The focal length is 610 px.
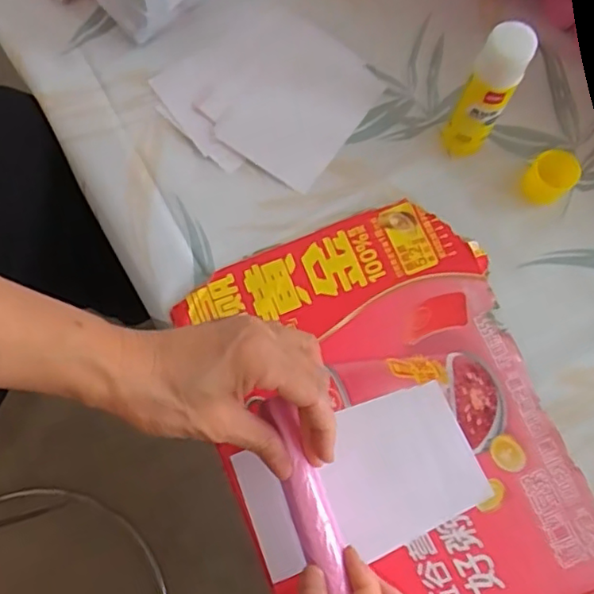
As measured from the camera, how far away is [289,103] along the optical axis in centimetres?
44.7

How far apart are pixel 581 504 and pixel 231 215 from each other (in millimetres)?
289

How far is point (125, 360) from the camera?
290mm

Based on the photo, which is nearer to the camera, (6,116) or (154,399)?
(154,399)

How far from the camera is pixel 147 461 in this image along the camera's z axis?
80.3 centimetres

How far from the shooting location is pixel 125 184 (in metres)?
0.42

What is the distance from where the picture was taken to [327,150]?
1.435 feet

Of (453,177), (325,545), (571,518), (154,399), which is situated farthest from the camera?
(453,177)

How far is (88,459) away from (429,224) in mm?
588

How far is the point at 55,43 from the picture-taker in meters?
0.45

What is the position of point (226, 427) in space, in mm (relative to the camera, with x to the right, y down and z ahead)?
(-36, 67, 314)

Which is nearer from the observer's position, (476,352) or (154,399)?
(154,399)

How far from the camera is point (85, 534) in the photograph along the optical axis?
814mm

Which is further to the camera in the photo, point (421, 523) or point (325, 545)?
point (421, 523)

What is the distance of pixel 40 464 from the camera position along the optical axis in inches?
31.30

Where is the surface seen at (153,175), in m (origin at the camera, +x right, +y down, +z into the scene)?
(-0.101, -0.086, 0.429)

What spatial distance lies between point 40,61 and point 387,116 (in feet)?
0.85

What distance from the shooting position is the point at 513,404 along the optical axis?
15.20 inches

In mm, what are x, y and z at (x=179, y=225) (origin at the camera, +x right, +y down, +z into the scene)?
(-81, -49, 417)

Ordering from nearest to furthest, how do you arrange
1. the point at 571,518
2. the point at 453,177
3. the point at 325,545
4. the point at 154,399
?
the point at 154,399 → the point at 325,545 → the point at 571,518 → the point at 453,177

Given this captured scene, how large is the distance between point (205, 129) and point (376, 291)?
170 mm

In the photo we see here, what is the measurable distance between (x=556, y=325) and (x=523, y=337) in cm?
2.4

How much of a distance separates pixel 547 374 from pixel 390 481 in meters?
0.12
